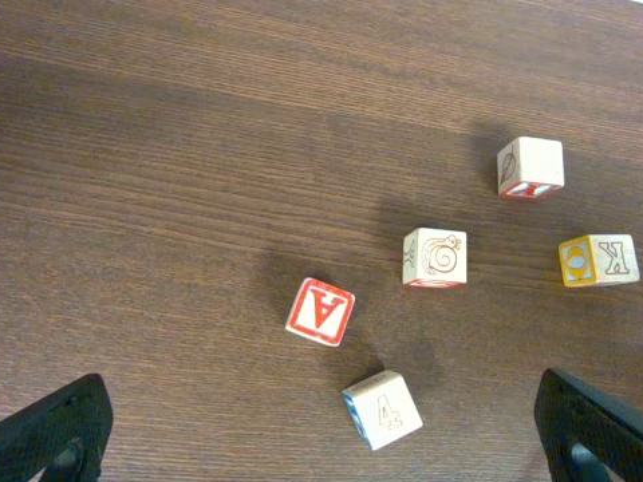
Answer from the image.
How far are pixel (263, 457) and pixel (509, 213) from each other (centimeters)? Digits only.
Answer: 22.6
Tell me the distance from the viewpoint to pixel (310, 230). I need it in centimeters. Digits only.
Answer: 28.3
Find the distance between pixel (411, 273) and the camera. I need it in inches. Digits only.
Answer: 10.4
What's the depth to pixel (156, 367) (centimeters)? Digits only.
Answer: 25.3
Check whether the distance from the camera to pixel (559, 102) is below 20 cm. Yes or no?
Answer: no
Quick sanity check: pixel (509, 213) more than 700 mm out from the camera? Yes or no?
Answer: no
